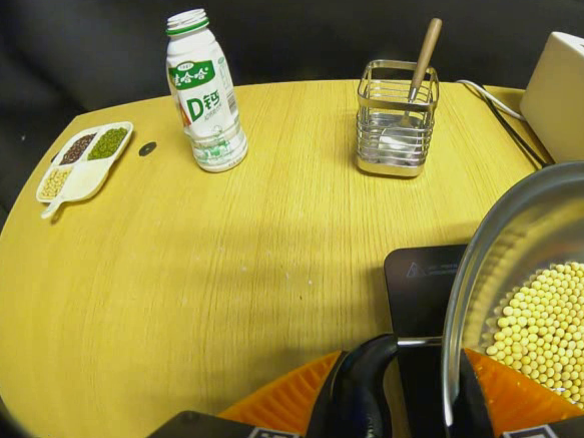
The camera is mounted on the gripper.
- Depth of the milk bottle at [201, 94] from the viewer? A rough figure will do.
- Somewhere near 29 cm.
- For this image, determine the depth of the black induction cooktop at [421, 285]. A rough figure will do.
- That's 18 cm.
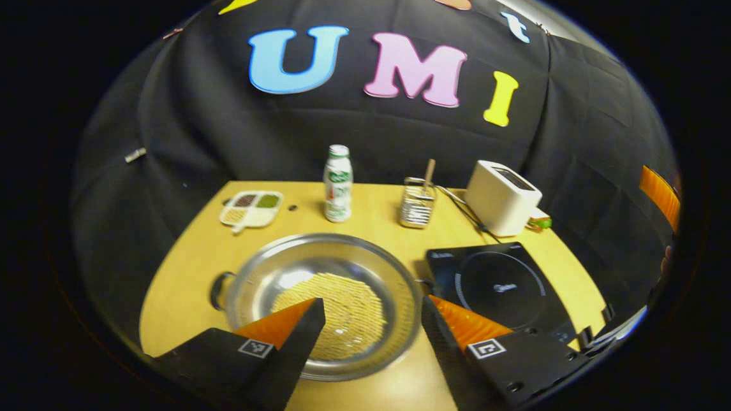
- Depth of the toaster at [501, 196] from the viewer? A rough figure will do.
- Somewhere near 45 cm.
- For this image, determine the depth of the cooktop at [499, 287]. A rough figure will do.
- That's 26 cm.
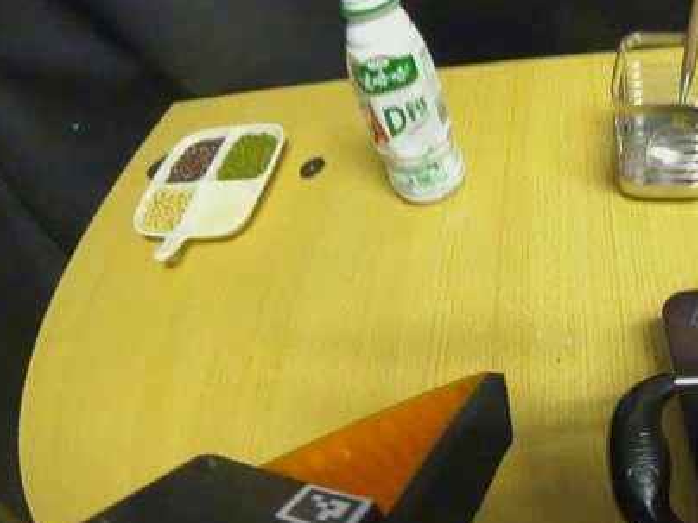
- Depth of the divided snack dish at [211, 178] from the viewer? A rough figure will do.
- Somewhere near 58 cm.
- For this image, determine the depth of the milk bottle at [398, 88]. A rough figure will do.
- That's 38 cm.
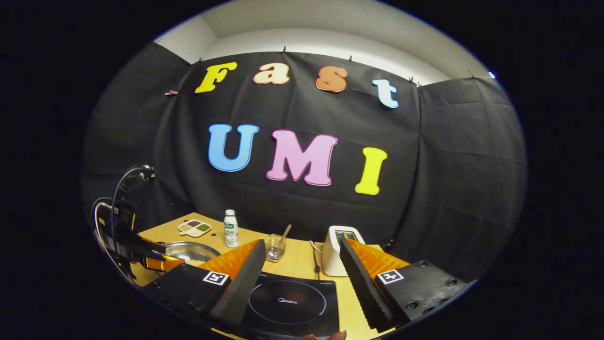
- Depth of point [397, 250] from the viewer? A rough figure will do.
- Somewhere near 82 cm.
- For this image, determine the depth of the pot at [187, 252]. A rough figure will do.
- That's 37 cm.
